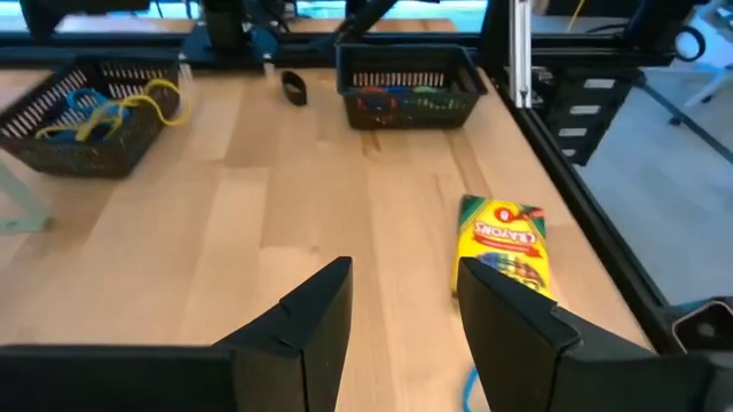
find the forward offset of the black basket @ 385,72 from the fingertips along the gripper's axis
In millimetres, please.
405
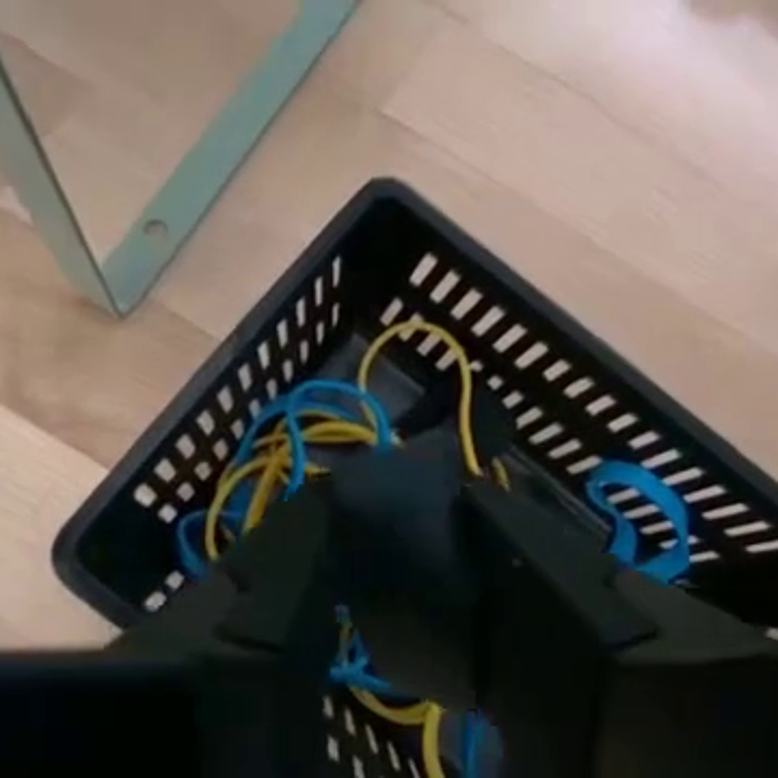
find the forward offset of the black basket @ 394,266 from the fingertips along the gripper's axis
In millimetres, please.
82
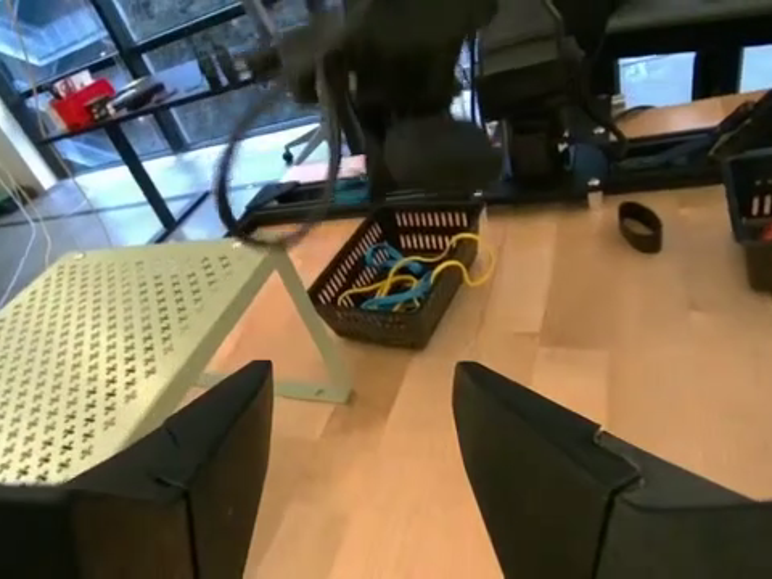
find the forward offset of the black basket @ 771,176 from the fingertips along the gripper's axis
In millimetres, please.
296
